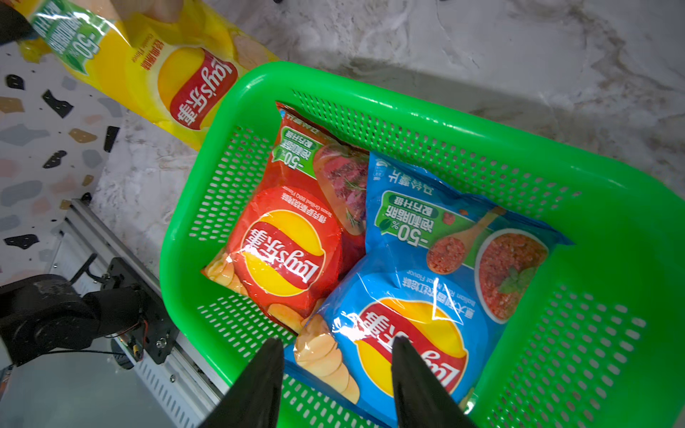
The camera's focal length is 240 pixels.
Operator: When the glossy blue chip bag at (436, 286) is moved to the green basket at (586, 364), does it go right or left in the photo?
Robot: right
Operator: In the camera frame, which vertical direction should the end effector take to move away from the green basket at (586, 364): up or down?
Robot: up
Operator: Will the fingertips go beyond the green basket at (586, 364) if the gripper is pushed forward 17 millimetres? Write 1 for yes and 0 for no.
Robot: 0
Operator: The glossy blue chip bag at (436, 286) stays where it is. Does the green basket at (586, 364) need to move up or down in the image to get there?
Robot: up
